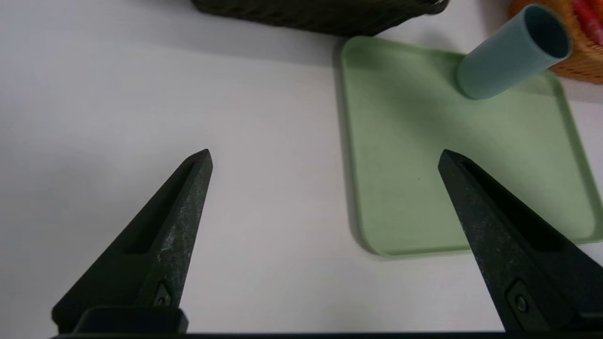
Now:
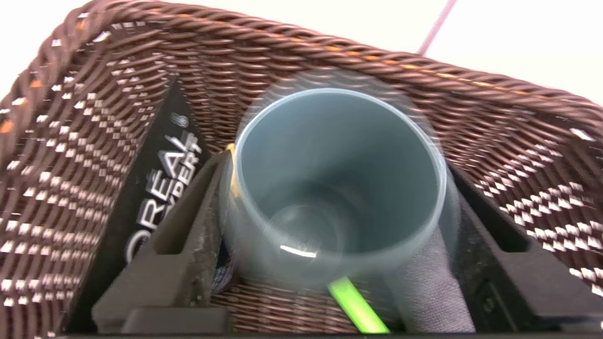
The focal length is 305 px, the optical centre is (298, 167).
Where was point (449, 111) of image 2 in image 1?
out of view
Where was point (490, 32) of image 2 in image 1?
out of view
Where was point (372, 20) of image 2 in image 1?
out of view
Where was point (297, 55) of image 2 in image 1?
out of view
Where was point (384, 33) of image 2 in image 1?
out of view
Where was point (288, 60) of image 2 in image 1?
out of view
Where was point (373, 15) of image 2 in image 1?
out of view
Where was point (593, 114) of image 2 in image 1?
out of view
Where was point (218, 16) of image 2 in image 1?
out of view
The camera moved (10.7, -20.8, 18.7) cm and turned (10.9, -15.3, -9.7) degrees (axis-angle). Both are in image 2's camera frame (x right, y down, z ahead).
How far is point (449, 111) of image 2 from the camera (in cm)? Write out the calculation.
Same point in image 1: out of view, so can't triangulate
Estimated depth ≈ 17.4 cm
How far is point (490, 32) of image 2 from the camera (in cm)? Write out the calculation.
Same point in image 1: out of view, so can't triangulate
Estimated depth ≈ 32.8 cm
